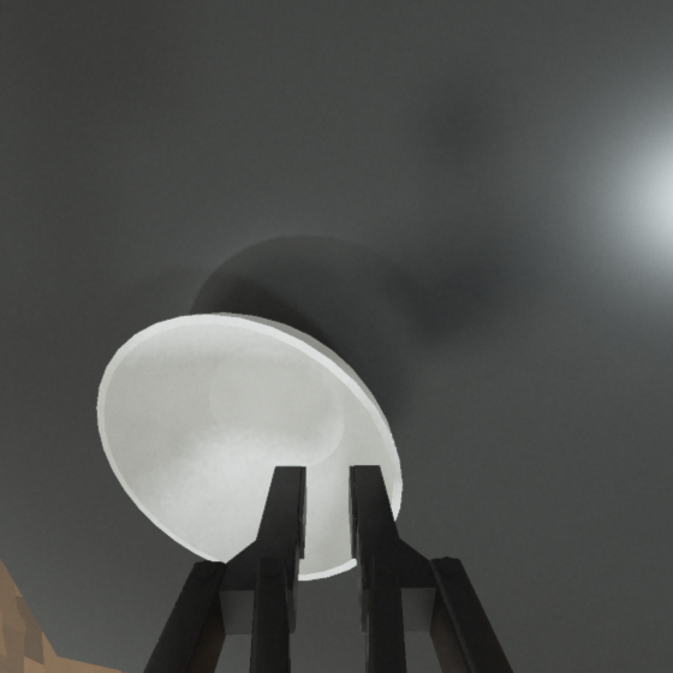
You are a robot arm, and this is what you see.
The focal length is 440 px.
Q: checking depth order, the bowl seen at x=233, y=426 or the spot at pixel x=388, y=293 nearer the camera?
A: The spot at pixel x=388, y=293.
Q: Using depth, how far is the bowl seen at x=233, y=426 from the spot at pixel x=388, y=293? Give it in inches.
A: ~3.8 inches.
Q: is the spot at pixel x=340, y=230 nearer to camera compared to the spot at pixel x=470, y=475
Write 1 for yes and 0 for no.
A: 1
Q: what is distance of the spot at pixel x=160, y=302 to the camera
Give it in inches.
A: ~7.4 inches.
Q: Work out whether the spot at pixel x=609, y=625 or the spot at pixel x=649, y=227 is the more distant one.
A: The spot at pixel x=609, y=625.
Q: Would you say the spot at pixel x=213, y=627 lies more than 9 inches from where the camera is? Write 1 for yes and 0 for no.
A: 0
